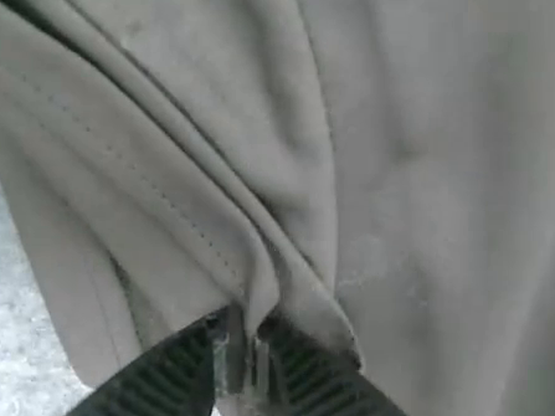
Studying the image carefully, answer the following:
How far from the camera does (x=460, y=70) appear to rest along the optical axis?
10.3 centimetres

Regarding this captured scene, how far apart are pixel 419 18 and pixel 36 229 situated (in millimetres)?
85

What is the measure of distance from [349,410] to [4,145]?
81 mm

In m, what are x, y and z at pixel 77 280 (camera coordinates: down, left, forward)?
(0.016, 0.043, 0.121)

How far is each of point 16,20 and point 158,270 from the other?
0.053 metres

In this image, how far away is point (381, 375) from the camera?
5.28 inches

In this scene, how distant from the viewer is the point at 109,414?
0.090 metres

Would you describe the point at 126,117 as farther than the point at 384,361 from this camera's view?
No

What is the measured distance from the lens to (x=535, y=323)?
126mm

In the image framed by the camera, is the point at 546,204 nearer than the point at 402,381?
Yes

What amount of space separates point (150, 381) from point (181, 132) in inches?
1.79

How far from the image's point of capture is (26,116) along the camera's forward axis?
103 mm

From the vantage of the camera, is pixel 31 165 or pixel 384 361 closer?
pixel 31 165

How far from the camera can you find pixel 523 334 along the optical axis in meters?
0.128

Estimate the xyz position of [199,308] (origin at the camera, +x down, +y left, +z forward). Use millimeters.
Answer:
(22, 17, 121)

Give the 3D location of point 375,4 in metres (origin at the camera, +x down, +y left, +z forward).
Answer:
(-0.035, -0.017, 0.097)

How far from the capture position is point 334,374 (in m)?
0.101

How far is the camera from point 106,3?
0.314 feet

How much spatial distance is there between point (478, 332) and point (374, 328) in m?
0.023

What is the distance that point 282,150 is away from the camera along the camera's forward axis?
0.109m
